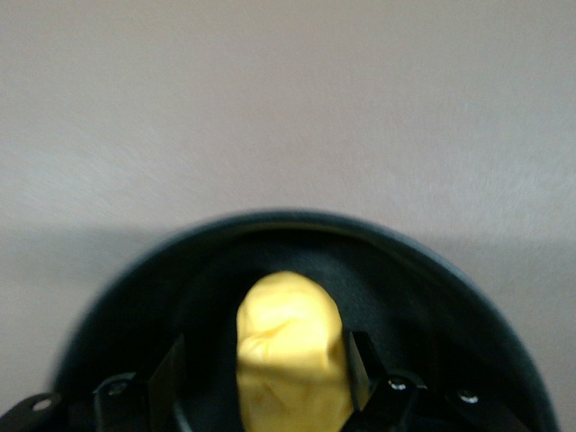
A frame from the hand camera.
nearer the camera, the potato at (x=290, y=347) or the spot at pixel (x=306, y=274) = potato at (x=290, y=347)
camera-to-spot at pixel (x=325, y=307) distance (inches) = 6.0
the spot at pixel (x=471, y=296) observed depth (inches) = 4.7
